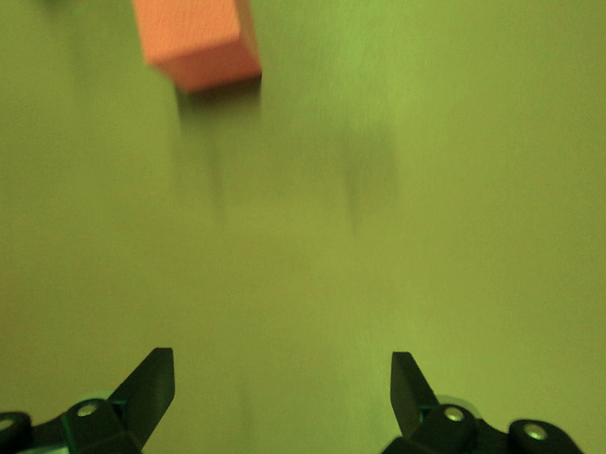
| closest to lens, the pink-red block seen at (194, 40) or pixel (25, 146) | pink-red block seen at (194, 40) |
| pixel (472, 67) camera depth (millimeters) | 251 |
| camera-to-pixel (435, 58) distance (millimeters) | 253 |
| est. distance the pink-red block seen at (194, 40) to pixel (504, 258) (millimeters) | 246 |
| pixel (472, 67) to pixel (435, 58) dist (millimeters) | 26 |
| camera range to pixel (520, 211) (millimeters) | 253 |
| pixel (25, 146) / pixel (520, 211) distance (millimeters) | 376 |
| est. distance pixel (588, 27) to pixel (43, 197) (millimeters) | 412 |
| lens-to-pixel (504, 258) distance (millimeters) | 256 |
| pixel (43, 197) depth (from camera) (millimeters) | 294 |
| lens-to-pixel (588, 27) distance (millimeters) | 241 |
